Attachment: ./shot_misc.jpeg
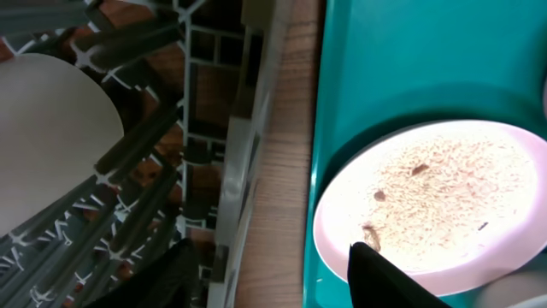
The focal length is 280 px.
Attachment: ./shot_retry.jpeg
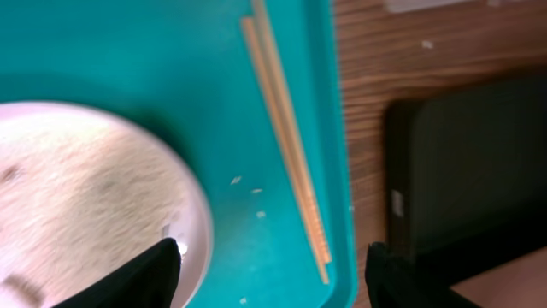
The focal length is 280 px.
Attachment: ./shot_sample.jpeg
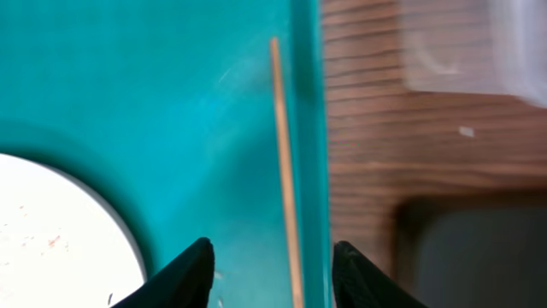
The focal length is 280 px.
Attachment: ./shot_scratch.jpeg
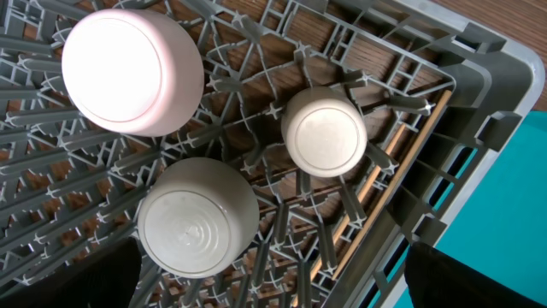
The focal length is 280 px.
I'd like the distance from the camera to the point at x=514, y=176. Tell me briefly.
It's 0.302 m away.
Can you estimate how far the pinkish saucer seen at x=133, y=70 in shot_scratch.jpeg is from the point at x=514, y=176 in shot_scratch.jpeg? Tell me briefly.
About 0.398 m, straight-line.
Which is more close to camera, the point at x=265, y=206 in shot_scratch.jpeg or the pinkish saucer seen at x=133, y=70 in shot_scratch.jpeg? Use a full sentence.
The nearer one is the pinkish saucer seen at x=133, y=70 in shot_scratch.jpeg.
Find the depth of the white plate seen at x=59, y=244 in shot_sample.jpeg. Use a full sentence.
The camera is 0.180 m from the white plate seen at x=59, y=244 in shot_sample.jpeg.
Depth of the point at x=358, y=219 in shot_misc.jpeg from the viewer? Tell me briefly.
I'd say 0.244 m.
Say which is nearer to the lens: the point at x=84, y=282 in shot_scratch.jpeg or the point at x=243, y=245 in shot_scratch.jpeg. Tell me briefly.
The point at x=84, y=282 in shot_scratch.jpeg sits closer.
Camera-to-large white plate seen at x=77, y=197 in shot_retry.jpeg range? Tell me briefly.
Depth: 0.184 m.
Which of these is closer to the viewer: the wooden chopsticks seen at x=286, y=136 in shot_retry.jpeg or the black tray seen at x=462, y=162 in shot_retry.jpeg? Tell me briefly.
That would be the wooden chopsticks.
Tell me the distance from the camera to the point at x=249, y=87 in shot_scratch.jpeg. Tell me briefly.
Around 0.302 m.
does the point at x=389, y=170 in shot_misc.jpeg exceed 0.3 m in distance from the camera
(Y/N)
N.
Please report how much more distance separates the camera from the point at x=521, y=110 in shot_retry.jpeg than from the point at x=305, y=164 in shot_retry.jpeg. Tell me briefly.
Close to 0.054 m.
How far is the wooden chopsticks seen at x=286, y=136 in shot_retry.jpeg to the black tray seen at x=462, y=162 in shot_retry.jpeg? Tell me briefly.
Approximately 0.195 m.
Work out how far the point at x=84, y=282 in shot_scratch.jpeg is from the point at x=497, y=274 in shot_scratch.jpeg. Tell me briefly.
Somewhere around 0.424 m.
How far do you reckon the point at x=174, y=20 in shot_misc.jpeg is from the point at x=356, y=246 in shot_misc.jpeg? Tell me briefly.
About 0.163 m apart.
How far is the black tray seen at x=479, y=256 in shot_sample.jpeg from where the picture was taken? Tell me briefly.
About 0.195 m from the camera.
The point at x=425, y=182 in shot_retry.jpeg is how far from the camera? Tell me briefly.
Maybe 0.275 m.
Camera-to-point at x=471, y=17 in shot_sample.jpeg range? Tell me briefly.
Around 0.173 m.
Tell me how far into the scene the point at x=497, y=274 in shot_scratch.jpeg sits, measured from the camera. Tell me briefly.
0.329 m, roughly.
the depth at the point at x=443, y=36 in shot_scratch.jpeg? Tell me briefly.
It's about 0.213 m away.
